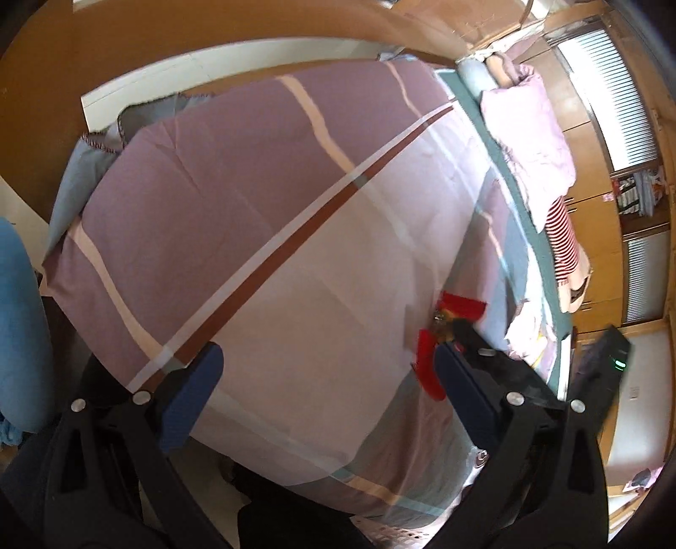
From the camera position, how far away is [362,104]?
0.787 feet

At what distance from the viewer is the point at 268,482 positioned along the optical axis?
0.452 ft

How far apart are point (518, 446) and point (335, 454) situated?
0.540 feet

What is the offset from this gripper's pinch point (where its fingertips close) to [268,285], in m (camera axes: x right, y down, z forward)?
(-0.037, -0.026, 0.031)

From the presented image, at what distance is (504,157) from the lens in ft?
1.96

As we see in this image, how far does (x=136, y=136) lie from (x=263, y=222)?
0.10m

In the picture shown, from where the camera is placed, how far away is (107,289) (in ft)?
0.35

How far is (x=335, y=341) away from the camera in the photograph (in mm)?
182

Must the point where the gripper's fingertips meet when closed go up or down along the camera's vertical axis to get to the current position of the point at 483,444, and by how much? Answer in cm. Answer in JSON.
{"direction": "down", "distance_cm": 2.2}

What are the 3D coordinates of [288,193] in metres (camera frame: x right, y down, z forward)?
(-0.028, -0.056, 0.179)

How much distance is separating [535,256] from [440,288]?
0.60 m

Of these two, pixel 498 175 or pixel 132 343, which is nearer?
pixel 132 343

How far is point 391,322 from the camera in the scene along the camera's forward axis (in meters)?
0.21

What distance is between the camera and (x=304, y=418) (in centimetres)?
15.9

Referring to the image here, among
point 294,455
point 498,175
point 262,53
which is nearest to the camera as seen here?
point 294,455

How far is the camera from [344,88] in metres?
0.22

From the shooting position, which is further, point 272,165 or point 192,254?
point 272,165

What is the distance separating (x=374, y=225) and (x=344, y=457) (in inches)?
7.80

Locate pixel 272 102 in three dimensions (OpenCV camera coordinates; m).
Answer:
(-0.043, -0.131, 0.168)

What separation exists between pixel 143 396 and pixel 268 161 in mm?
162

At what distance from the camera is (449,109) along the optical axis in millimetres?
407

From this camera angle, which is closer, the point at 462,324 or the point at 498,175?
the point at 462,324

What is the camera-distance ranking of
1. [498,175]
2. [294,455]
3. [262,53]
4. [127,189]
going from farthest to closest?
[498,175], [262,53], [294,455], [127,189]

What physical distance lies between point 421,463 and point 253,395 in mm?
213

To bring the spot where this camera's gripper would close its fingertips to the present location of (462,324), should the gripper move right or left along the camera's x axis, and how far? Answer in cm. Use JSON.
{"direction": "right", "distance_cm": 10.5}

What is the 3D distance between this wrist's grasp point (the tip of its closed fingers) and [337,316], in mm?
56

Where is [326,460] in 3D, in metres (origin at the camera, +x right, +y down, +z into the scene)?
(0.000, 0.146, 0.162)
